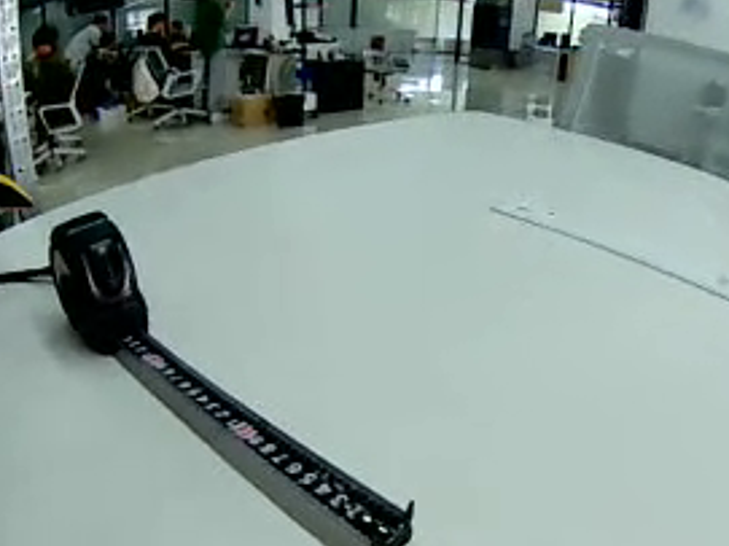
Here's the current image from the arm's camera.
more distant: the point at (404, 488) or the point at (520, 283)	The point at (520, 283).
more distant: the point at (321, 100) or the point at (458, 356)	The point at (321, 100).
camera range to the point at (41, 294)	46.1 cm.
